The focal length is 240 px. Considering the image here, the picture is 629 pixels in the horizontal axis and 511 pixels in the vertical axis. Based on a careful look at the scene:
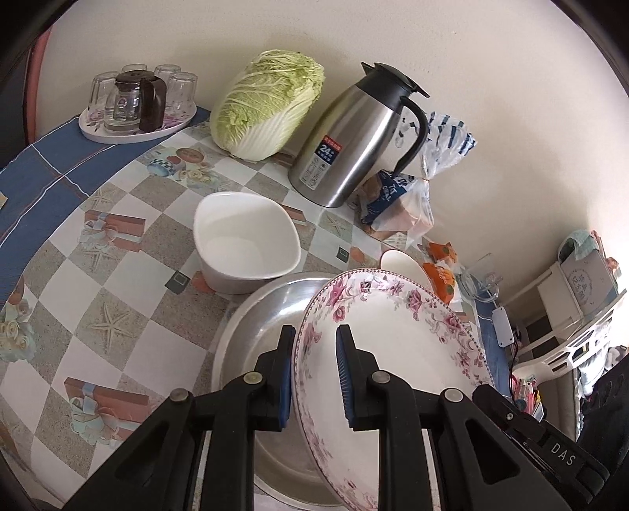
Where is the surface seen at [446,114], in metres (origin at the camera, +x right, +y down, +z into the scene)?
(0.273, -0.322, 0.365)

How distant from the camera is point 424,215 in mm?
398

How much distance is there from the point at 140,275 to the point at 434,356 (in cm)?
29.7

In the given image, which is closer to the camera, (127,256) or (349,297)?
(349,297)

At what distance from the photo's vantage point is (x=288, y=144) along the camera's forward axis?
481 millimetres

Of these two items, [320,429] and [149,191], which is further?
[149,191]

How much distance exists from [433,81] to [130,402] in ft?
2.15

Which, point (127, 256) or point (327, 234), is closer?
point (127, 256)

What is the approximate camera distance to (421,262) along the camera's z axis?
0.50 meters

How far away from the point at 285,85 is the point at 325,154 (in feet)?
0.43

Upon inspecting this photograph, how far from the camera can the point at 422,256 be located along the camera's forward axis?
0.52m

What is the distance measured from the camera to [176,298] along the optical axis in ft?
0.71

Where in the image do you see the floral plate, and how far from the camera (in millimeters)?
(393, 354), 173 millimeters

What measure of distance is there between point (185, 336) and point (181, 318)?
0.062 feet

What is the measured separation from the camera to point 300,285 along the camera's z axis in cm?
23.6

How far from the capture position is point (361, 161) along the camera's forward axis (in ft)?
1.20

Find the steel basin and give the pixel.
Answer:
(259, 326)

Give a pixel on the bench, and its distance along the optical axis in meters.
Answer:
(118, 314), 0.174 meters

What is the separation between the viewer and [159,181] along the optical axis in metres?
0.28

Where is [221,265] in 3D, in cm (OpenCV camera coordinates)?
(-10.7, -0.6, 26.4)
